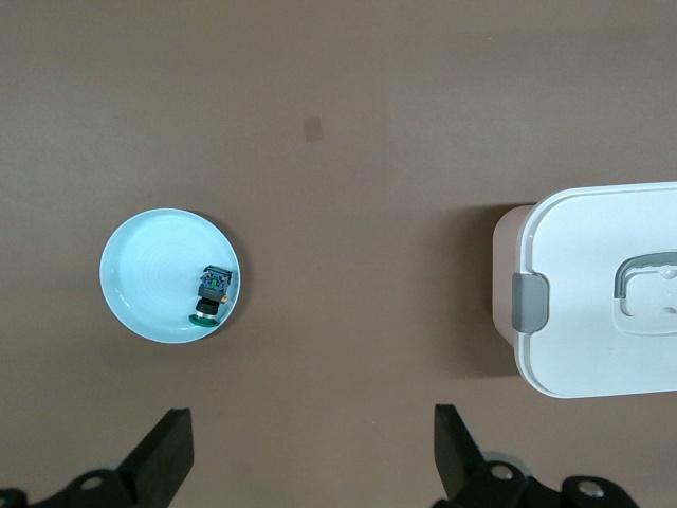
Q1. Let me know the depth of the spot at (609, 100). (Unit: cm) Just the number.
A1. 56.3

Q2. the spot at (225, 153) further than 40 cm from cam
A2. yes

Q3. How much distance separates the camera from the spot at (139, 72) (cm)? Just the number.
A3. 52.8

